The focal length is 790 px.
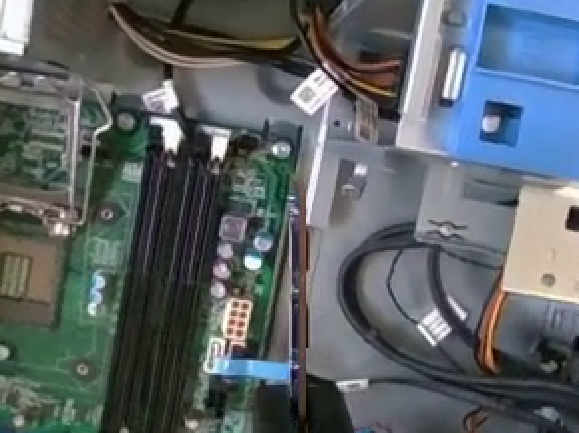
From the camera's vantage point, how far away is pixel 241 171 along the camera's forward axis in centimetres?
36.1

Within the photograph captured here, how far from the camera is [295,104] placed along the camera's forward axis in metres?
0.370

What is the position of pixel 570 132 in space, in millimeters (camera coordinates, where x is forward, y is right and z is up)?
(215, 75, 23)

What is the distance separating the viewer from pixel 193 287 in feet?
1.177

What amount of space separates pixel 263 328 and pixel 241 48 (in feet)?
0.428

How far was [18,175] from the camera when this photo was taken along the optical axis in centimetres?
35.2

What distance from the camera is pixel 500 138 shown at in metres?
0.219

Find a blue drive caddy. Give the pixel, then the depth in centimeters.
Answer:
[544,12], 21.0 centimeters

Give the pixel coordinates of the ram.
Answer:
(295,290)

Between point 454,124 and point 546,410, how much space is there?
206 mm

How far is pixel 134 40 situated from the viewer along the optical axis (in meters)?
0.342

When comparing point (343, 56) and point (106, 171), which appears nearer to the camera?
point (343, 56)

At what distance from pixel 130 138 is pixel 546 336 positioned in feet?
0.734

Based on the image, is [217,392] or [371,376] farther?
[371,376]

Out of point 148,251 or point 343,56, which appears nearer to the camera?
point 343,56

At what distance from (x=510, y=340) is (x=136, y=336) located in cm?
18.1

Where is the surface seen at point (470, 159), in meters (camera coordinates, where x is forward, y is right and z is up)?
(0.213, 0.048, 0.015)

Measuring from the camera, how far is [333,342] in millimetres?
390

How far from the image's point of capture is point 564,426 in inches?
14.43
